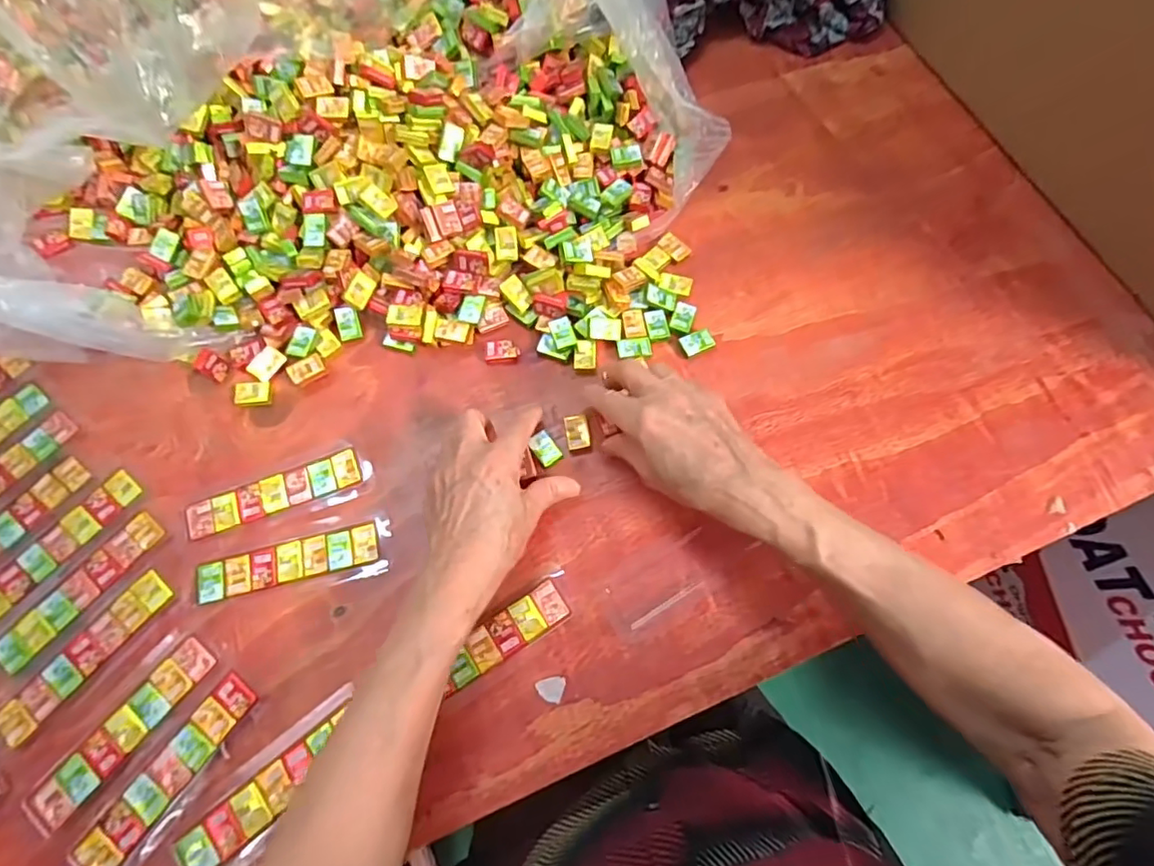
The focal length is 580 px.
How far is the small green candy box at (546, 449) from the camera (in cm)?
42.5
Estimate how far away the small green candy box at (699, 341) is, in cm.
45.7
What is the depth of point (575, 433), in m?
0.427
